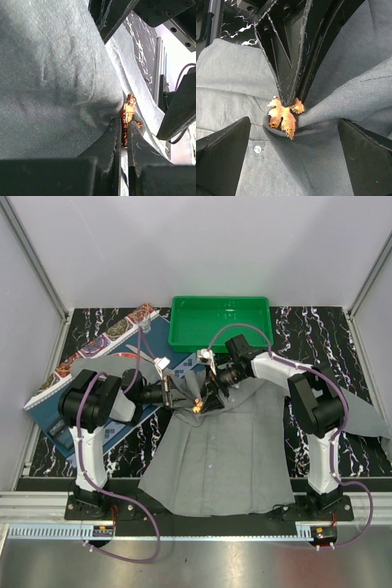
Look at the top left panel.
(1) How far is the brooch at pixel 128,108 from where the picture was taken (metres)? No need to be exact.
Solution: 0.15 metres from the camera.
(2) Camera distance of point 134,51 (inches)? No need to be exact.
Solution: The depth is 17 inches.
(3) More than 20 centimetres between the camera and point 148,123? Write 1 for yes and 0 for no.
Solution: 1
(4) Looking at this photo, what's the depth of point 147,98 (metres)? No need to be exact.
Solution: It's roughly 0.46 metres from the lens.
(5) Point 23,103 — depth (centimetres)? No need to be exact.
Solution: Depth: 15 centimetres.
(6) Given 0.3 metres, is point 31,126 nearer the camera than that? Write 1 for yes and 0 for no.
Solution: 1
